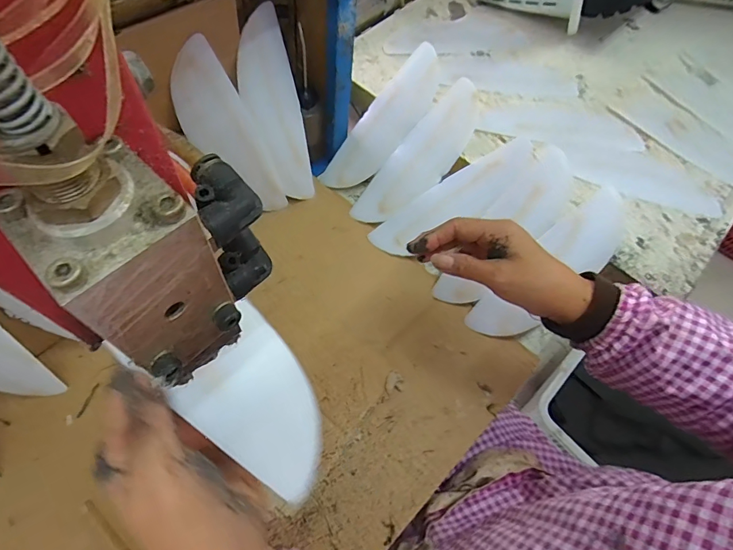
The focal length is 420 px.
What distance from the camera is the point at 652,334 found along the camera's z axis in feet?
1.129

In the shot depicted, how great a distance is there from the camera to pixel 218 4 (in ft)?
1.250

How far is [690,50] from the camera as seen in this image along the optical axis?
0.677 metres

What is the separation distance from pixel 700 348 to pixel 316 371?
0.333 metres

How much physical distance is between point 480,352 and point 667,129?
0.408m

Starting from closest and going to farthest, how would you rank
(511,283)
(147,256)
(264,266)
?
(147,256)
(264,266)
(511,283)

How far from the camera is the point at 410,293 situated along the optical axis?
0.512 m

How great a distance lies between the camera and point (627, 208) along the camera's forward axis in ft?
1.717

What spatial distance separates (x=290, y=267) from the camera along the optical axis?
518 millimetres

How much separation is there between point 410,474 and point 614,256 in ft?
1.078

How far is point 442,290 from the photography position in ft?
1.677

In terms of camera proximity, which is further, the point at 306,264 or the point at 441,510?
the point at 306,264

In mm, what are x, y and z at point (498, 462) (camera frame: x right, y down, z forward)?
(145, 211, 482)

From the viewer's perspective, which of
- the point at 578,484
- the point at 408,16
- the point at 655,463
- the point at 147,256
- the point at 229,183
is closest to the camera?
the point at 147,256

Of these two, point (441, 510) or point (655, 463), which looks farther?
point (655, 463)

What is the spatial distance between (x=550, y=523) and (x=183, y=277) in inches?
12.26

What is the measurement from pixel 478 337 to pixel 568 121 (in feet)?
1.035

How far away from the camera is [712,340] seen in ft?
1.107

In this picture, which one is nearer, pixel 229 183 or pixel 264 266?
pixel 229 183

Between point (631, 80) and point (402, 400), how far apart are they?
1.883 ft

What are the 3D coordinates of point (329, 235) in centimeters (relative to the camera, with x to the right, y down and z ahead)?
(-5.0, -5.2, 54.5)

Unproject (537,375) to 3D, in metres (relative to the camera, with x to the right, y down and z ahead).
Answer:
(0.434, 0.259, 1.110)

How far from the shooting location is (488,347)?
490mm
